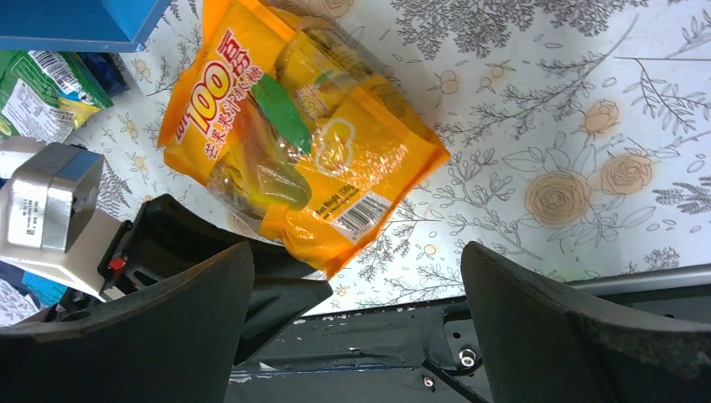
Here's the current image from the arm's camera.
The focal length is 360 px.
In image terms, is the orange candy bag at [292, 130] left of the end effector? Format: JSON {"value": true}
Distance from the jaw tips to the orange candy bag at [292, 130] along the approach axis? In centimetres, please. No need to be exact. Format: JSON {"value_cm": 9}
